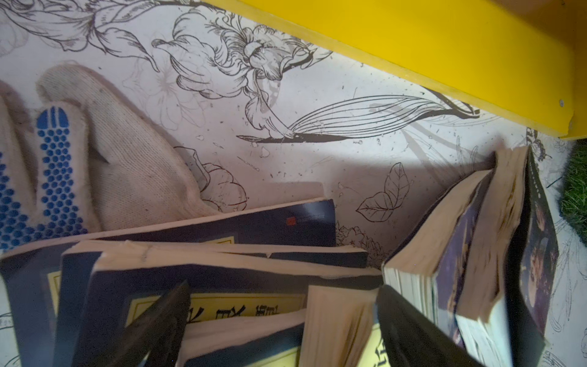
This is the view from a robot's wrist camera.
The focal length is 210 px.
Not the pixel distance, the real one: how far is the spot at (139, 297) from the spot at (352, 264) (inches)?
5.3 inches

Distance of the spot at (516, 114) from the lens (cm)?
23.7 centimetres

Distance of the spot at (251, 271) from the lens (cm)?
11.1 centimetres

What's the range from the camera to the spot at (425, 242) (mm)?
131 millimetres

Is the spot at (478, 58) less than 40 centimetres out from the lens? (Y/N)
Y

